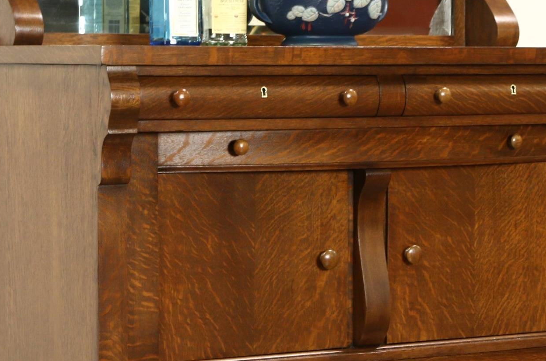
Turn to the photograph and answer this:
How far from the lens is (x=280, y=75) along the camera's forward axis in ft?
8.77

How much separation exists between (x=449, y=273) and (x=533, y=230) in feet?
0.69

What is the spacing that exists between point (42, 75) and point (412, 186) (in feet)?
2.30

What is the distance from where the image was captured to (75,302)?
104 inches

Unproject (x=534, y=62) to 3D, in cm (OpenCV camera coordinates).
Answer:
(49, -22, 290)

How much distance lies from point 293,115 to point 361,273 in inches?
12.8

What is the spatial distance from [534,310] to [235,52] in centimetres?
84

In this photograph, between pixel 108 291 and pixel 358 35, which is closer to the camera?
pixel 108 291

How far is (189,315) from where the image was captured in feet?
8.71

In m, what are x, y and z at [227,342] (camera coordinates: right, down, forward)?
(-0.08, 0.28, 2.69)

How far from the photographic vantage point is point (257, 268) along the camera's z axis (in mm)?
2714

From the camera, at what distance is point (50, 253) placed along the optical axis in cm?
272

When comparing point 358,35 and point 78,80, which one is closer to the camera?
point 78,80

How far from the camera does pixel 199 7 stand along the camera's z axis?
114 inches

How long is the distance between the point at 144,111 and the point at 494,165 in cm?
75

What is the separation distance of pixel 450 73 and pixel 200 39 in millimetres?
468

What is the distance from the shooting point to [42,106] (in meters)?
2.73

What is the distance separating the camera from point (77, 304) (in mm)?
2629

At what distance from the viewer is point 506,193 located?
2.95m

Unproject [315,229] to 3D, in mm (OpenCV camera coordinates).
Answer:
(77, 88, 2767)
